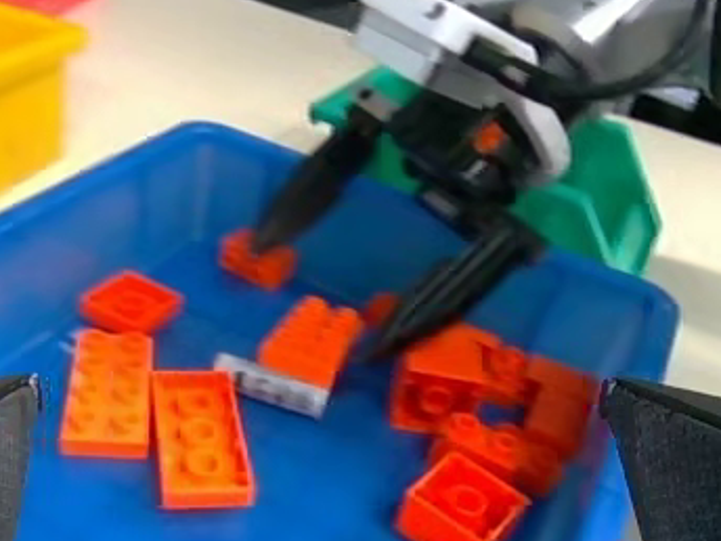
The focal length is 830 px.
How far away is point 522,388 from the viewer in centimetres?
35.5

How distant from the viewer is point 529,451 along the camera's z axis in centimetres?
32.0

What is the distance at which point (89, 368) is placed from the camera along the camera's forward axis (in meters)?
0.301

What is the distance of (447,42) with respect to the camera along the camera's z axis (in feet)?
0.917

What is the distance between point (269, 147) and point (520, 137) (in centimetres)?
13.6

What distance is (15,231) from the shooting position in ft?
0.955

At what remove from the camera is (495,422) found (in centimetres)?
34.2

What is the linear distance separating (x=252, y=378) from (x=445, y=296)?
0.079m

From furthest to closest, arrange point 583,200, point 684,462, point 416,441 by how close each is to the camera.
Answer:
1. point 583,200
2. point 416,441
3. point 684,462

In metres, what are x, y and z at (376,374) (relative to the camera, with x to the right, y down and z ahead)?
(0.006, 0.045, 0.353)

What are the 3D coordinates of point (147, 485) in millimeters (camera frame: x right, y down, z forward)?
(-73, 74, 272)

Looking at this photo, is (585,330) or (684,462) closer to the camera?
(684,462)

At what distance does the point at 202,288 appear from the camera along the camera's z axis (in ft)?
1.252

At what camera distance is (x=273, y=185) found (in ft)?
1.303

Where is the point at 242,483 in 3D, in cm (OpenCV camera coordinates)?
(-4.0, 7.2, 27.2)

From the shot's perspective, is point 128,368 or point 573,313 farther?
point 573,313

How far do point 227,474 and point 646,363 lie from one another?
15.7cm

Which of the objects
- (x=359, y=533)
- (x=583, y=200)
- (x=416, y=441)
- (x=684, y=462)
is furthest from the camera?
(x=583, y=200)

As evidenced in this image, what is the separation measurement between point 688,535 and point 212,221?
35.1 centimetres

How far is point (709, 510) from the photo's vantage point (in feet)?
0.271

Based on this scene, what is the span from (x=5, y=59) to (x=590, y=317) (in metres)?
0.303

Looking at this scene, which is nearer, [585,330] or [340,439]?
[340,439]

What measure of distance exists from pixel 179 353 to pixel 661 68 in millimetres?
211
